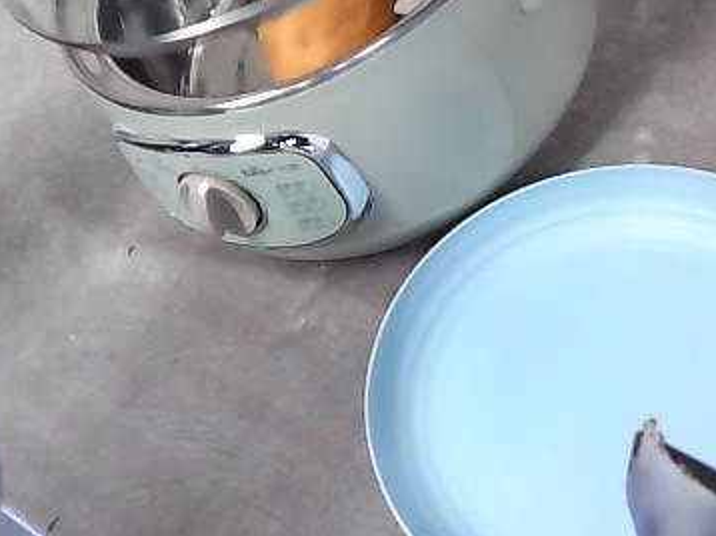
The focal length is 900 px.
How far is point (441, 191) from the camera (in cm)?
39.5
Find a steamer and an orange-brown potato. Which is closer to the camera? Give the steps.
Steamer: pixel (463, 65), depth ≈ 35.4 cm
Orange-brown potato: pixel (331, 1), depth ≈ 41.0 cm
Depths: 35.4 < 41.0
Closer: steamer
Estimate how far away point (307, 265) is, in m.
0.469
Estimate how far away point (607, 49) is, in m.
0.462
